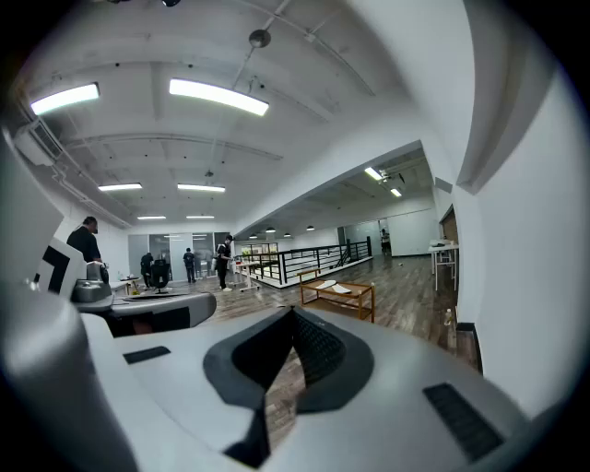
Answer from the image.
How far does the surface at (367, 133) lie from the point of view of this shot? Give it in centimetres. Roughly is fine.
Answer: roughly 158 centimetres
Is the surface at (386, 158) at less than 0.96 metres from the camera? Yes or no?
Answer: no
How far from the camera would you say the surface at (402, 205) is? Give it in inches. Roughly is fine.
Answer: roughly 202 inches
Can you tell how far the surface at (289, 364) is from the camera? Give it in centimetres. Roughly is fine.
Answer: roughly 107 centimetres
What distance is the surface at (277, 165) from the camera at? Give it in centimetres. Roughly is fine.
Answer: roughly 346 centimetres
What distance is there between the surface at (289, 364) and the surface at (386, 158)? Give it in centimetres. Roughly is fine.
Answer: roughly 269 centimetres
